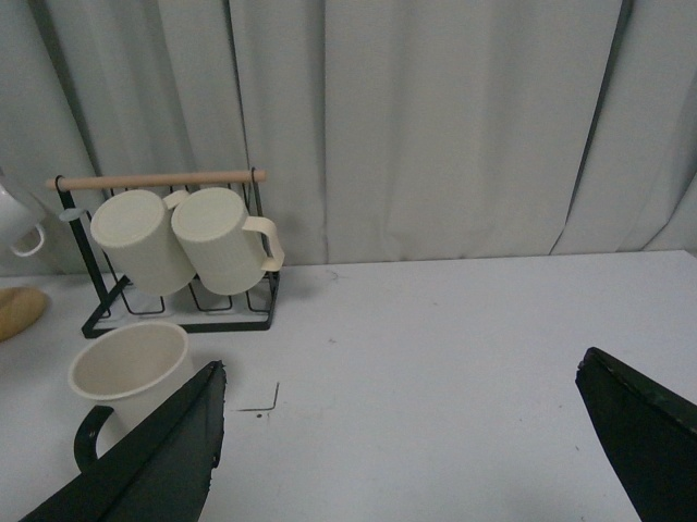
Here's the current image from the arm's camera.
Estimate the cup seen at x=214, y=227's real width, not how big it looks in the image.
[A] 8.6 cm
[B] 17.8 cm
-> [A] 8.6 cm
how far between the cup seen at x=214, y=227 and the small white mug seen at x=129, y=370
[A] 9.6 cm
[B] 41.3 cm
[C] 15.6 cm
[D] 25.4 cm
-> [C] 15.6 cm
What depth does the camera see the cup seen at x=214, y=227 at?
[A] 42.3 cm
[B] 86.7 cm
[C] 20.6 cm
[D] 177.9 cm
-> [A] 42.3 cm
